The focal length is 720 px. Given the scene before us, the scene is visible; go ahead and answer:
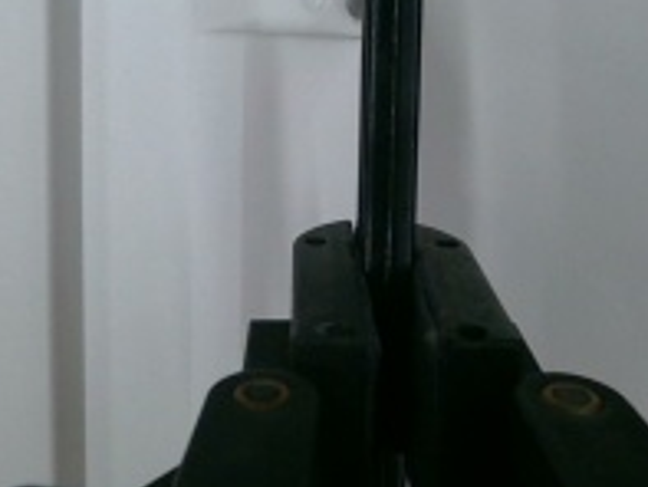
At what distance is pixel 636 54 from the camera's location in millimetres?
162

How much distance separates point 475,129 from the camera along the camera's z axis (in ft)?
0.532

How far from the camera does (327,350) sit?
0.249ft

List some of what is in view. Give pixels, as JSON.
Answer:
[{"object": "lid", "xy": [149, 162]}]

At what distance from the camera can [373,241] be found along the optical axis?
90 millimetres

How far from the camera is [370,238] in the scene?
0.297 ft

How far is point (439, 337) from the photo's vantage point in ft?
0.251

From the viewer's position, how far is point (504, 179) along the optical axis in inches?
6.47

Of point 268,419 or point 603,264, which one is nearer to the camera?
point 268,419

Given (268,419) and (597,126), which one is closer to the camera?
(268,419)

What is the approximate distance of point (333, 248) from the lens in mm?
103

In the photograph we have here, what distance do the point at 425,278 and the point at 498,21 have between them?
9.0cm

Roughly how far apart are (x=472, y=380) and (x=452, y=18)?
104mm

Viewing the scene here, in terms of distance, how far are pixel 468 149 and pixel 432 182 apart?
0.011m

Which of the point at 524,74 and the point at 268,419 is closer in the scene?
the point at 268,419

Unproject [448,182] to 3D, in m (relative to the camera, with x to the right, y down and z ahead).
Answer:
(0.028, -0.014, 0.163)

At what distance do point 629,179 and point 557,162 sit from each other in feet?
0.058

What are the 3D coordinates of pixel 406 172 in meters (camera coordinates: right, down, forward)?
(0.010, -0.009, 0.089)
